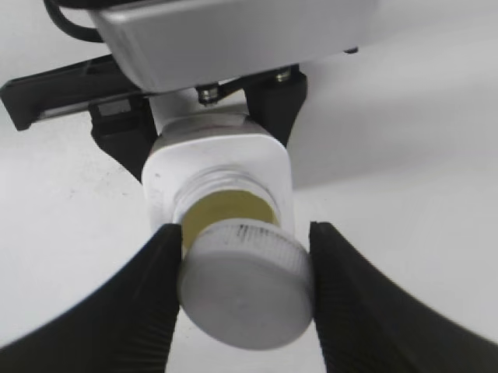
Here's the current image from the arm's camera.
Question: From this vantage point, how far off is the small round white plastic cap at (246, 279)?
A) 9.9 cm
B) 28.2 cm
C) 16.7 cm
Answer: A

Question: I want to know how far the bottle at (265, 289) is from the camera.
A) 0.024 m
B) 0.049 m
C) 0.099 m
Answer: C

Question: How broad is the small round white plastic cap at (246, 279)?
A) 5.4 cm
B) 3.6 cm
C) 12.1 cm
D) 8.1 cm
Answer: B

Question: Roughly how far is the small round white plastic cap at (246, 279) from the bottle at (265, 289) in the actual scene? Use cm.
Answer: 0.6 cm

